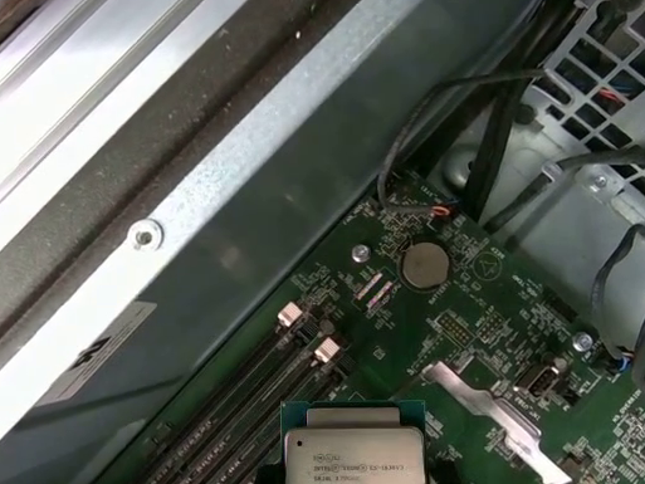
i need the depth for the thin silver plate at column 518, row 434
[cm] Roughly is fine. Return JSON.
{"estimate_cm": 20}
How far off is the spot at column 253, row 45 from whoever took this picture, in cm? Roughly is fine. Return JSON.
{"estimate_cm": 7}
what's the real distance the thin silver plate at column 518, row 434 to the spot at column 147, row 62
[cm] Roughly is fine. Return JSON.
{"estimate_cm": 25}
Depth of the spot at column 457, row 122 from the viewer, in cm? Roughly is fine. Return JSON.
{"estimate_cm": 24}
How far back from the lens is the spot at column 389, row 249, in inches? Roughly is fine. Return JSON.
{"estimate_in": 9}
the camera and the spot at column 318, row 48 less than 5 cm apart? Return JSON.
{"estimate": false}
